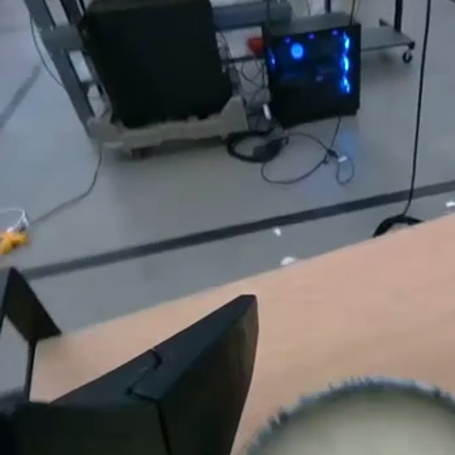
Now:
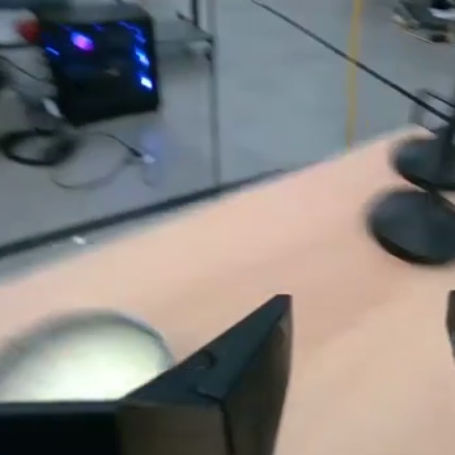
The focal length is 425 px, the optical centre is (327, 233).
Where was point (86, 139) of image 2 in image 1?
[292, 139]
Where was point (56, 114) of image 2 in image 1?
[269, 117]
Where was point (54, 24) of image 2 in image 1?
[276, 37]
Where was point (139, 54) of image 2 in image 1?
[345, 61]
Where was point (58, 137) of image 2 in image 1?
[269, 138]
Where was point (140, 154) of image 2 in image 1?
[336, 155]
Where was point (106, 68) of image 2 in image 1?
[315, 75]
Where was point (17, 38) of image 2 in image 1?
[247, 52]
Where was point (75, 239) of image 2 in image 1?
[274, 231]
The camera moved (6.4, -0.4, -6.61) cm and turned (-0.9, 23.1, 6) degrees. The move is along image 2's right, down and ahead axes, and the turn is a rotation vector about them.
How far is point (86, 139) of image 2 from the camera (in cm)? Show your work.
In image 1: (292, 139)
Lens distortion: small
Corrected for the turn = (292, 139) rotated by (0.9, -23.1, -6) degrees = (90, 134)
Parallax in y = 134 - 139 = -5 px, too small to triangulate
Depth by eye: about 198.5 cm
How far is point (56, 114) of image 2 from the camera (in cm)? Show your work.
In image 1: (269, 117)
Lens distortion: small
Corrected for the turn = (269, 117) rotated by (0.9, -23.1, -6) degrees = (57, 108)
Parallax in y = 108 - 114 = -6 px, too small to triangulate
Depth by eye: about 200.5 cm
